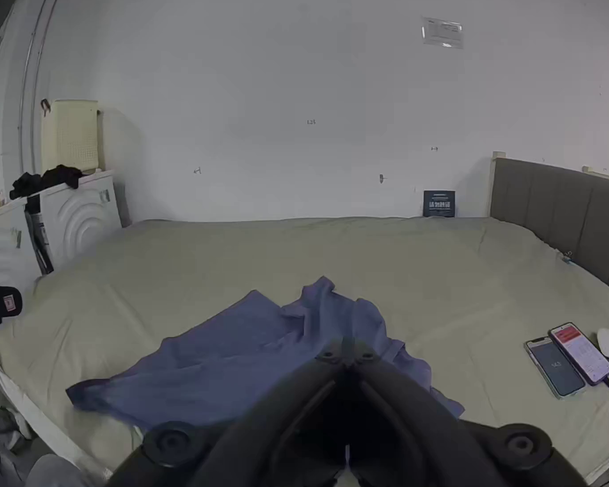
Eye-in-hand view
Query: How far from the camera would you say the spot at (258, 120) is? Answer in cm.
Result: 115.6cm.
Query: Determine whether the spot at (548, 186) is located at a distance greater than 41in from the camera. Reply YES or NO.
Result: NO.
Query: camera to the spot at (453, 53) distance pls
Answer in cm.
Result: 86.3cm.
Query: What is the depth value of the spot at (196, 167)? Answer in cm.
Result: 129.1cm.
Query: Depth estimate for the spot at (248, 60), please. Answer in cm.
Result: 105.2cm.
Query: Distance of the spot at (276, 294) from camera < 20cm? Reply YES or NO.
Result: NO.
